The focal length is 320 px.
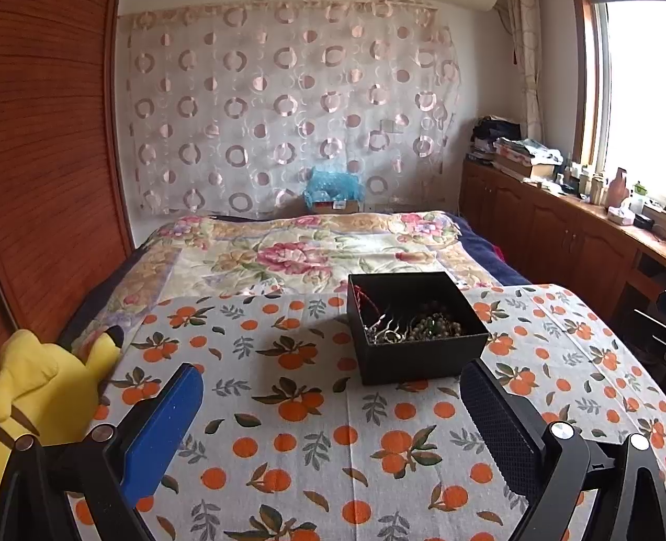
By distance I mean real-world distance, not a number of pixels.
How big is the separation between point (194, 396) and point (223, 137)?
209.5 cm

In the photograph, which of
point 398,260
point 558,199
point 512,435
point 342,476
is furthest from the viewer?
point 558,199

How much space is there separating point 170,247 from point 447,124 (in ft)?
6.296

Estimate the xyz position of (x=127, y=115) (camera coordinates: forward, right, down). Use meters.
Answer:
(1.653, -1.372, -1.044)

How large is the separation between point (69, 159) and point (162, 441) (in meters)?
1.081

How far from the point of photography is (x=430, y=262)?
1170 millimetres

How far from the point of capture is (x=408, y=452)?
0.235 metres

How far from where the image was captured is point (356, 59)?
1758mm

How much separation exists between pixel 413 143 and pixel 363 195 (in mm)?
514

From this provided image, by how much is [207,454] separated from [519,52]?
2.517 metres

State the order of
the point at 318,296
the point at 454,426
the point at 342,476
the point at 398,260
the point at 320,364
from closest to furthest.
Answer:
1. the point at 342,476
2. the point at 454,426
3. the point at 320,364
4. the point at 318,296
5. the point at 398,260

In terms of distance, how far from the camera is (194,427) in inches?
9.78

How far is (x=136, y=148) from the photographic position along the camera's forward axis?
5.825 feet

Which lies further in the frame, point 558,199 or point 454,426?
point 558,199

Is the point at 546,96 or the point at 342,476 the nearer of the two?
the point at 342,476

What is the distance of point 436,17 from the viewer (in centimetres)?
162.7

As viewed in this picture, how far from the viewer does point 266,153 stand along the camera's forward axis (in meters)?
1.973

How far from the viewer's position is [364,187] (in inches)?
85.70

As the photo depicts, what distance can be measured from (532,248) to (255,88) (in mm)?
1916

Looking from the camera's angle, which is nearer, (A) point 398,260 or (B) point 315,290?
(B) point 315,290

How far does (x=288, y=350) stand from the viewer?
348mm

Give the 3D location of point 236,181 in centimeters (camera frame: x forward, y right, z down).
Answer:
(202.3, -64.0, -59.5)

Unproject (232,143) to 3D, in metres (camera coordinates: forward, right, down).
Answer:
(1.900, -0.649, -0.825)
